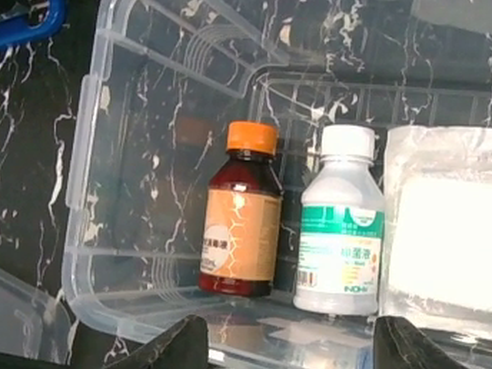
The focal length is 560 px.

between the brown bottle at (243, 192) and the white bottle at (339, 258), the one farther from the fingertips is the brown bottle.
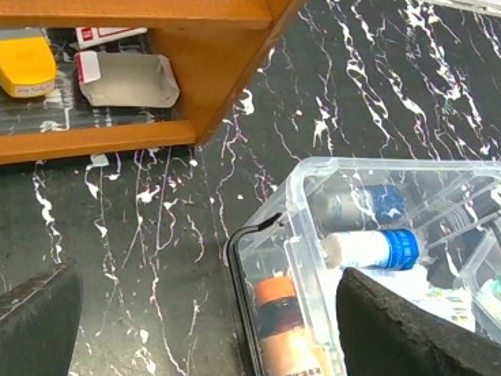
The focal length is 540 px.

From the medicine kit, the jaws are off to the left as seen in the photo.
